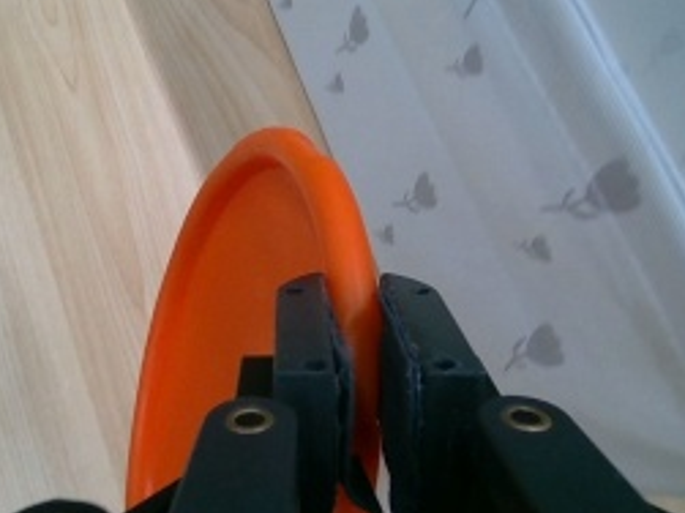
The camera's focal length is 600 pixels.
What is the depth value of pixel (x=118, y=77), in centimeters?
36.4cm

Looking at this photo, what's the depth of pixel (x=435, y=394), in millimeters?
78mm

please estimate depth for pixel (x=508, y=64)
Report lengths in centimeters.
23.3cm

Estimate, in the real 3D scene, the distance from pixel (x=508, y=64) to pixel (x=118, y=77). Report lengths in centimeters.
24.4cm

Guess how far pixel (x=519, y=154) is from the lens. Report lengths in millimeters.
240mm

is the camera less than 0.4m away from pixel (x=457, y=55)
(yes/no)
yes

